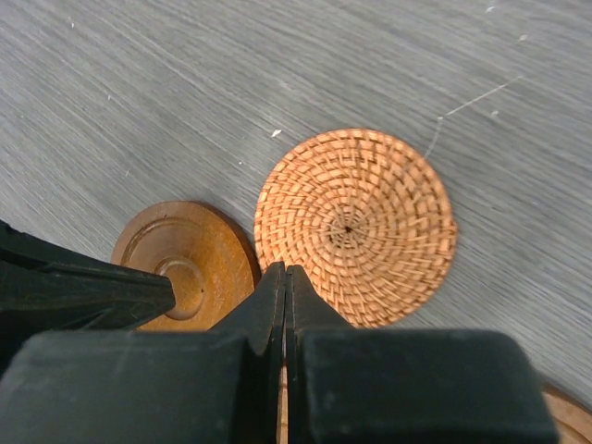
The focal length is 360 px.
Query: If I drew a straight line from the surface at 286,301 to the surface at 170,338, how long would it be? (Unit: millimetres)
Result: They're about 68 millimetres apart.
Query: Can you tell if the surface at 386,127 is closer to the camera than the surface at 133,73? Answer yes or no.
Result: Yes
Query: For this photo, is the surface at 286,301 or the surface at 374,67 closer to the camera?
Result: Closer: the surface at 286,301
